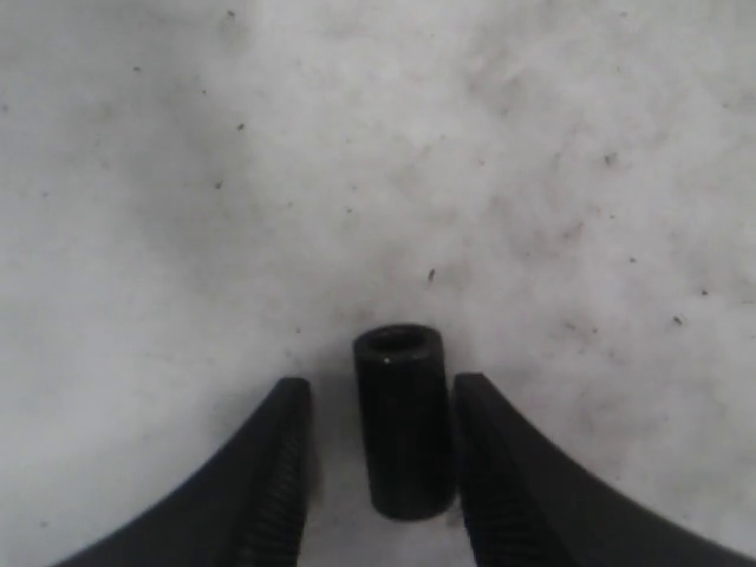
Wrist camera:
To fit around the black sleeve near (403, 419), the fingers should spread 17 mm.
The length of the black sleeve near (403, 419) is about 37 mm.
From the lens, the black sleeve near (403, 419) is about 109 mm away.
